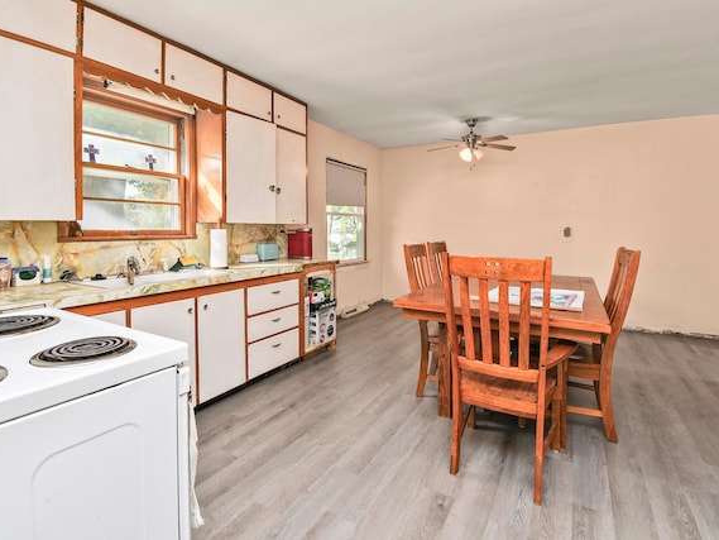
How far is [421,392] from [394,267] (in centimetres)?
359

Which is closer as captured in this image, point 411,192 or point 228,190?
point 228,190

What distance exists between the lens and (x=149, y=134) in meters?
3.07

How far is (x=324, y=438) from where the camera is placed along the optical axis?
239 centimetres

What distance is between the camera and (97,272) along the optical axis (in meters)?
2.68

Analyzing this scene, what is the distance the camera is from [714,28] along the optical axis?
260 cm

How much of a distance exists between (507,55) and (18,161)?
3026 millimetres

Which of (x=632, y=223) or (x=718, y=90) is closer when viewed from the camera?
(x=718, y=90)

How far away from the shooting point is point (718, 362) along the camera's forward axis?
3.77 metres

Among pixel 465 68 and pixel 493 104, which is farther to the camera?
pixel 493 104

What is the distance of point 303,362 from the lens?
3.71 m

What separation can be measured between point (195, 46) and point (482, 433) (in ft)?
10.1

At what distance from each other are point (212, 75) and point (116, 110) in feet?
2.30

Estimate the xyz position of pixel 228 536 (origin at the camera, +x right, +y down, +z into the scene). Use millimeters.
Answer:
(-505, 1023, 1624)

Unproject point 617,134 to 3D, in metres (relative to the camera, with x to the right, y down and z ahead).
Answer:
(2.94, -1.54, 4.86)

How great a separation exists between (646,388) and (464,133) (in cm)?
341

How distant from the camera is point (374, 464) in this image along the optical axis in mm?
2128

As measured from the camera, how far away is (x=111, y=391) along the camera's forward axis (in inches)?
37.6

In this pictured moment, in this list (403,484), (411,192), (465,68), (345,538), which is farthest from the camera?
(411,192)

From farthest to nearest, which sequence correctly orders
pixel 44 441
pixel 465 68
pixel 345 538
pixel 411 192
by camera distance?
pixel 411 192 > pixel 465 68 > pixel 345 538 > pixel 44 441

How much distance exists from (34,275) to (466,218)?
4.86m

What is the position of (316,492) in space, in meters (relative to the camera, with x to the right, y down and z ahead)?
(-0.19, 1.00, 1.91)

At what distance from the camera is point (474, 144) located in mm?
4423
